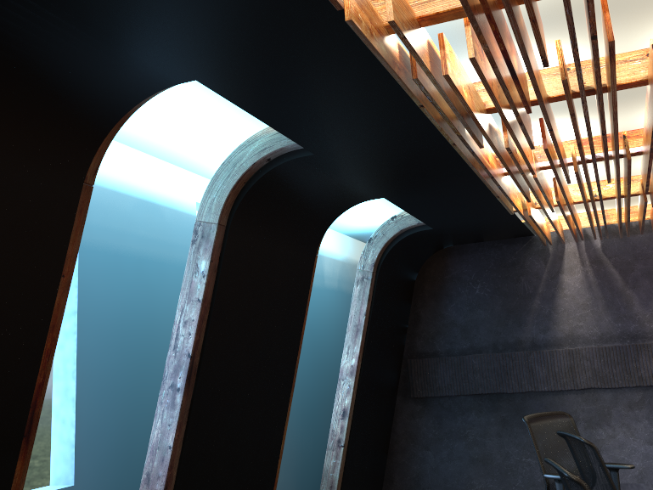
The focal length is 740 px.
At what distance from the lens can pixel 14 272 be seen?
3.29 m

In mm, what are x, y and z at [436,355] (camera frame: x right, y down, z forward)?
(1335, 1322, 9241)

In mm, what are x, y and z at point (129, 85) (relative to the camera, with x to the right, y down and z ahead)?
(-911, -736, 3372)

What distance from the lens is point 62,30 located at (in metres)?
2.84

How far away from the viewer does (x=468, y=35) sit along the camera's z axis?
3126 millimetres

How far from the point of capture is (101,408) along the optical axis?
5.44m

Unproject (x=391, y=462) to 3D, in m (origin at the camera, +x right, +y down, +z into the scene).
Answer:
(0.78, 2.59, 9.29)

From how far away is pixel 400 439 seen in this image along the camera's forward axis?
928 cm

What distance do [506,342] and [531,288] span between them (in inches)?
27.6

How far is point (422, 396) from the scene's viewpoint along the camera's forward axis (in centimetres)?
922

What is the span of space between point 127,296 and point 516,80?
365 centimetres

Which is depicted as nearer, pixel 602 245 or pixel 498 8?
pixel 498 8

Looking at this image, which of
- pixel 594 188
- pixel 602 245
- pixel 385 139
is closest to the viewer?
pixel 385 139

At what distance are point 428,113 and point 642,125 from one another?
353 centimetres

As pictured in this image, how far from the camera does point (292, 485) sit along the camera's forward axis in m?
8.26

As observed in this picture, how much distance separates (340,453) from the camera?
25.7ft

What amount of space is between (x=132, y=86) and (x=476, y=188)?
349 cm

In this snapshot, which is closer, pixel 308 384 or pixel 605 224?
pixel 605 224

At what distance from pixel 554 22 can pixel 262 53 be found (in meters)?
2.02

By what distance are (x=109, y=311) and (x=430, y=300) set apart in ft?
15.5

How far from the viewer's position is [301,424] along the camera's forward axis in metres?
8.65

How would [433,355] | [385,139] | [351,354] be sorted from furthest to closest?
1. [433,355]
2. [351,354]
3. [385,139]
